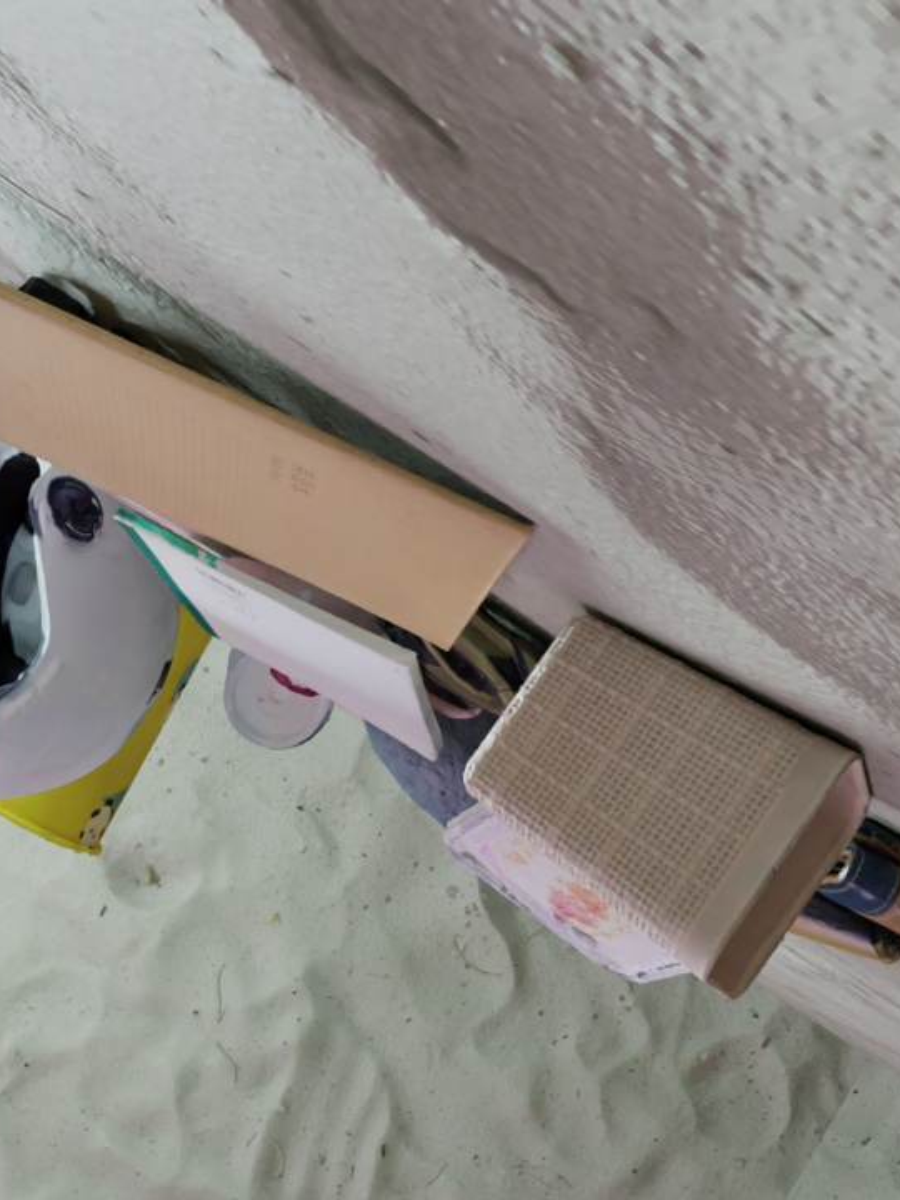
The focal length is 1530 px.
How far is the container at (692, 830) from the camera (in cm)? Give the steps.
Edges: (521, 686), (815, 891)
Actual size ≈ 12.9 cm
Apparent size = √((815 - 521)² + (891 - 686)²) = 358 px
Depth = focal length × actual size / apparent size = 1530 × 12.9 / 358 = 55.1 cm
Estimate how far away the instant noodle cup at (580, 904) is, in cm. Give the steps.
Edges: (456, 818), (664, 980)
Actual size ≈ 13.3 cm
Apparent size = √((664 - 456)² + (980 - 818)²) = 264 px
Depth = focal length × actual size / apparent size = 1530 × 13.3 / 264 = 77.1 cm
